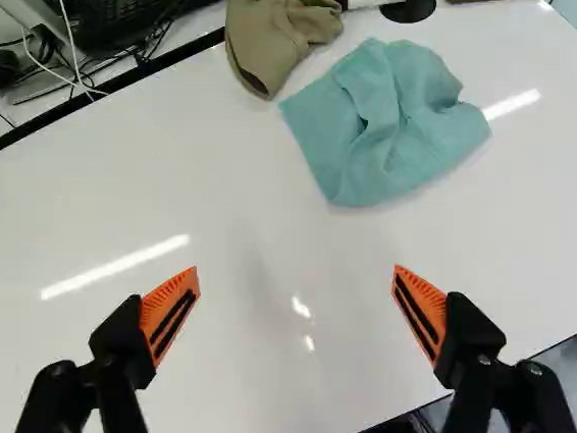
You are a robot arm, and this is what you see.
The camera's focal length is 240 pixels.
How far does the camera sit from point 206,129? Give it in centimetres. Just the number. 38.9
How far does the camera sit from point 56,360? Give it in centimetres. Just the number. 31.6
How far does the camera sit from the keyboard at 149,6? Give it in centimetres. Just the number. 44.0
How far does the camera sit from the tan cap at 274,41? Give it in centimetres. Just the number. 38.3
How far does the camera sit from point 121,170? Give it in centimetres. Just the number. 39.0
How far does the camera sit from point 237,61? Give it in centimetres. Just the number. 41.6
